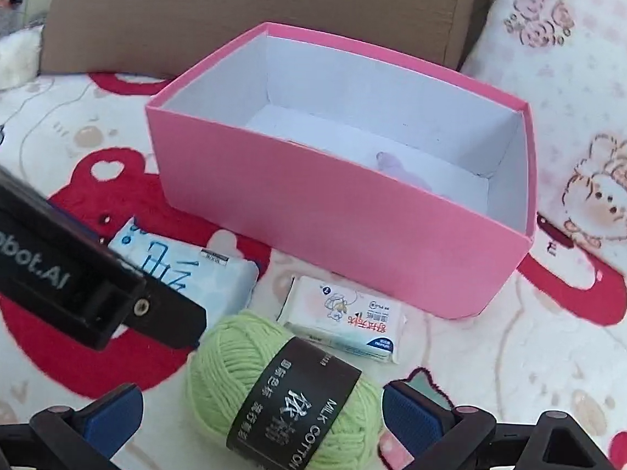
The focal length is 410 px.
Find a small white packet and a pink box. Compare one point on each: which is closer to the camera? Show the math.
Small white packet: at (331, 314), depth ≈ 27.5 cm
Pink box: at (270, 111), depth ≈ 43.7 cm
Compare the depths: 27.5 < 43.7
Answer: small white packet
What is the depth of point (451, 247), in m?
0.235
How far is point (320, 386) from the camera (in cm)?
19.2
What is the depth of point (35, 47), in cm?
48.1
